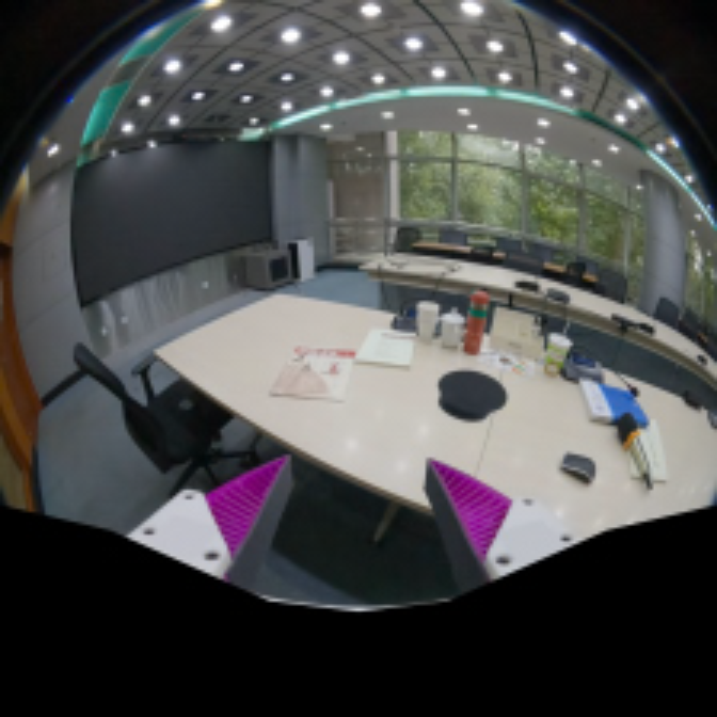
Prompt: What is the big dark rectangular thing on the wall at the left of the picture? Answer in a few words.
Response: A large black display screen

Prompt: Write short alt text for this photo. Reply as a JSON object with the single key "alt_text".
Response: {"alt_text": "Fisheye view from a gripper facing a cluttered pale table in a meeting room with a large dark screen and tall windows."}

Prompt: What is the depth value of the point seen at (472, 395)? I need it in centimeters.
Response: 74.3

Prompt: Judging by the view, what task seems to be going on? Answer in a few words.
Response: Possibly picking up or tidying tabletop items

